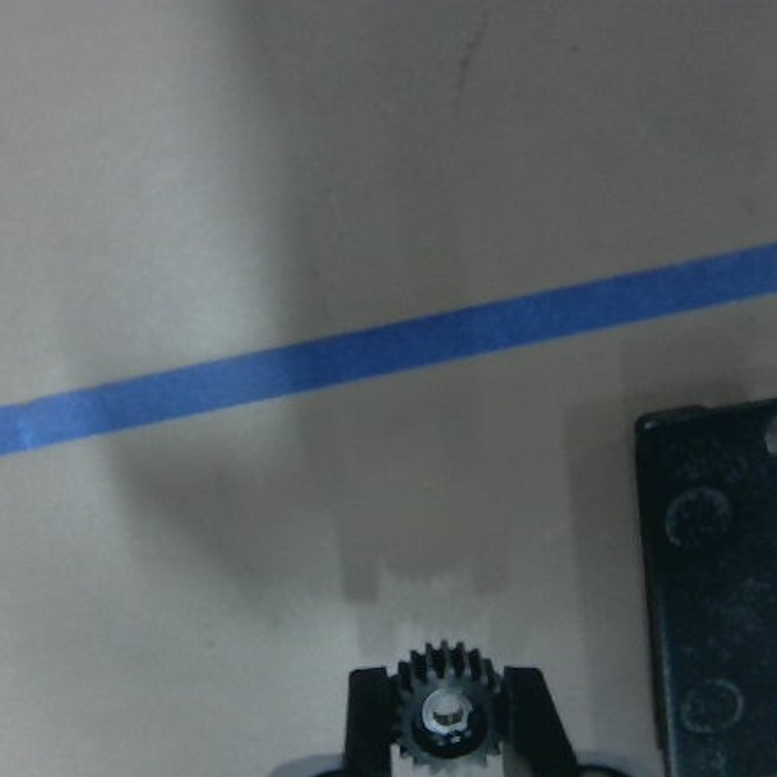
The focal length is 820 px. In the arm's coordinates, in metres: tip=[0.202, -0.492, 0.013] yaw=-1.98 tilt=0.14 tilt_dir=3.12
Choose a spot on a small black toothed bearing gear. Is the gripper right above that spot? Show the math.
Small black toothed bearing gear: pixel (450, 719)
Going straight down, the gripper lands at: (445, 719)
Gap right in the image ≈ 0.000 m
Gap up in the image ≈ 0.004 m
Image right, in the arm's axes = (cos(yaw), sin(yaw)) = (cos(-1.98), sin(-1.98)) = (-0.398, -0.917)
Image up, in the arm's axes = (-sin(yaw), cos(yaw)) = (0.917, -0.398)
Move = gap right × image right + gap up × image up = 0.000 × (-0.398, -0.917) + 0.004 × (0.917, -0.398) = (0.004, -0.002) m
Goal = tip + move = (0.202, -0.492) + (0.004, -0.002) = (0.206, -0.494) m
Length of the move = √(0.004² + (-0.002)²) = 0.004 m
Lined up (within 0.02 m)? 0.004 < 0.02, so yes
